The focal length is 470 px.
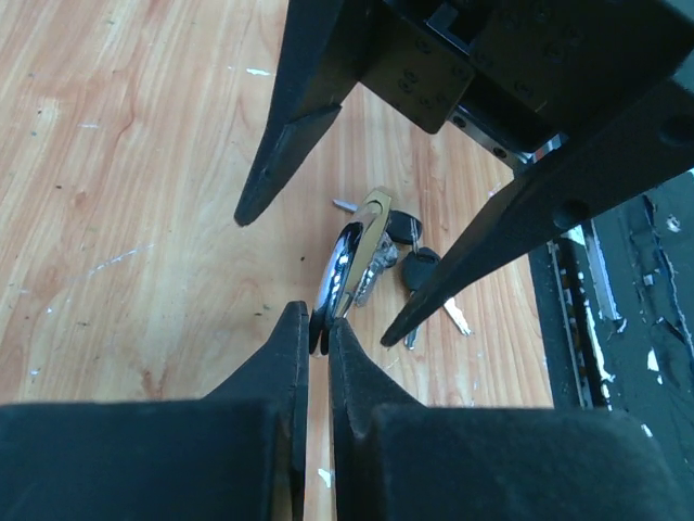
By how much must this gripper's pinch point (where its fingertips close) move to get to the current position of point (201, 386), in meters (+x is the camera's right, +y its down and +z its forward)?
(-0.061, 0.039, 0.065)

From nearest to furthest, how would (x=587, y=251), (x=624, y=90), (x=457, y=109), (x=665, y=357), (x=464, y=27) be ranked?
(x=624, y=90)
(x=464, y=27)
(x=457, y=109)
(x=665, y=357)
(x=587, y=251)

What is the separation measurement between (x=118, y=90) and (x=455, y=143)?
221 millimetres

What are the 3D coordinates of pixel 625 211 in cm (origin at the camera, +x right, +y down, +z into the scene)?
(19.2, -3.4, 33.1)

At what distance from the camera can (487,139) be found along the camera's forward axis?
0.596ft

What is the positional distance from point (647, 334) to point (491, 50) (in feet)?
0.754

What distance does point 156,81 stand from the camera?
292 millimetres

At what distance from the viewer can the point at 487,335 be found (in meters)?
0.261

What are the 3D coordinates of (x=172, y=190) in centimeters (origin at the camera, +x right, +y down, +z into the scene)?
(-9.8, -3.9, 25.8)

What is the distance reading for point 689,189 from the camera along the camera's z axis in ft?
1.149

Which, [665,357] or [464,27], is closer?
[464,27]

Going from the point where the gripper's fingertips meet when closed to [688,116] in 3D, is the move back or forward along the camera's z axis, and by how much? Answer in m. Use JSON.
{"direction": "back", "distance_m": 0.048}

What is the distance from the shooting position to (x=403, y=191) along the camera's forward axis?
294 millimetres

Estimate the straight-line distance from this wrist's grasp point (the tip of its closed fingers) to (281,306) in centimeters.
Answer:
9.6

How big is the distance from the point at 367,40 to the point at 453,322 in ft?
0.518

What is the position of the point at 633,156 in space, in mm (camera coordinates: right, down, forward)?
(67, -24, 112)

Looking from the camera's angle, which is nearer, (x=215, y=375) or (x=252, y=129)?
(x=215, y=375)

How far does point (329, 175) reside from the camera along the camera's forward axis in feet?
0.944

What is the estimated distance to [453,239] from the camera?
28.6cm

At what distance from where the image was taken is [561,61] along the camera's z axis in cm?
12.4

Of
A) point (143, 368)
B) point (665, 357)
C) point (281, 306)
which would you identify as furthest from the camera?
point (665, 357)

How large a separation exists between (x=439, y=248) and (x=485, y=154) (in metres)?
0.089

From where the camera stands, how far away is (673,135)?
10.5 centimetres

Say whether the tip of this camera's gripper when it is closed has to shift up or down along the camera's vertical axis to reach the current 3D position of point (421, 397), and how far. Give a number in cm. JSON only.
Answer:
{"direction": "down", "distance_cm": 4.9}

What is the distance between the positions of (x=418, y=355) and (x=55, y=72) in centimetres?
27.3

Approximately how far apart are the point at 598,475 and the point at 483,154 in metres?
0.315

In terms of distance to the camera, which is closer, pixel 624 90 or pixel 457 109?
pixel 624 90
